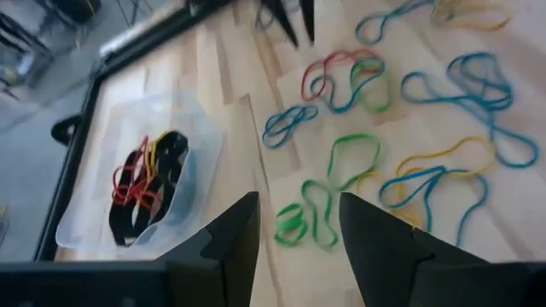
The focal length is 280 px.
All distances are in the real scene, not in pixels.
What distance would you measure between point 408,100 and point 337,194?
4.99 inches

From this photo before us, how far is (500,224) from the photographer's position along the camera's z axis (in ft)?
0.683

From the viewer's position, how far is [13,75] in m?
3.502

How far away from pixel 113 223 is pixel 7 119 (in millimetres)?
4429

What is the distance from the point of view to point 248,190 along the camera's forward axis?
0.323 metres

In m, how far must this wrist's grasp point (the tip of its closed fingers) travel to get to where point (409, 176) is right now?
0.174

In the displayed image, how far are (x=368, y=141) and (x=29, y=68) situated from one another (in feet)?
15.855

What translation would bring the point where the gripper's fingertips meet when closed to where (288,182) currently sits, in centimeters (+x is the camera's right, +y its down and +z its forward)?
(0.5, 0.9, 19.6)

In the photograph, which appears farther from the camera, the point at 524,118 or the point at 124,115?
the point at 124,115

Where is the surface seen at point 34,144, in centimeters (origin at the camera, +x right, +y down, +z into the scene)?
(-245.3, -11.9, 278.2)

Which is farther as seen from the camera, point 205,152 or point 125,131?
point 125,131

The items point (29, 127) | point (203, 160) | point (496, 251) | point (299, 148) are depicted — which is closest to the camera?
point (496, 251)

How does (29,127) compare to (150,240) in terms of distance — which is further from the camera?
(29,127)

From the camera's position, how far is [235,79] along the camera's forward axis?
437mm

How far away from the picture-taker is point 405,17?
34.8 cm

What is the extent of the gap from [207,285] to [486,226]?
241 millimetres

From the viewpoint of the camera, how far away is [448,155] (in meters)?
0.248

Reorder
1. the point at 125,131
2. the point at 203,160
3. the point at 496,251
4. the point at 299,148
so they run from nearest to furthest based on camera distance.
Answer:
the point at 496,251, the point at 299,148, the point at 203,160, the point at 125,131

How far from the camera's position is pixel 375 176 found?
26.7 cm

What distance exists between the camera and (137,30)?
2.223 ft

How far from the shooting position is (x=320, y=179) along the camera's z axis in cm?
29.0

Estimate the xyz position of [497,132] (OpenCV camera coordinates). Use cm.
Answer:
(19.5, -2.1, 24.0)

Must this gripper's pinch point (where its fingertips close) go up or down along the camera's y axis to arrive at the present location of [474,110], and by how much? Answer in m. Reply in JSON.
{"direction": "up", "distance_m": 0.062}

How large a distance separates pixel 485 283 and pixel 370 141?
0.841 ft

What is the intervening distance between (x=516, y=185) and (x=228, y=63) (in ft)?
1.344

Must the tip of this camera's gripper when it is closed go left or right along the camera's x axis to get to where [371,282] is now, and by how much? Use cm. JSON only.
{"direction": "right", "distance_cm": 1.8}

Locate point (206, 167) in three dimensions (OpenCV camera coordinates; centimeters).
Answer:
(-9.2, 1.5, 37.0)
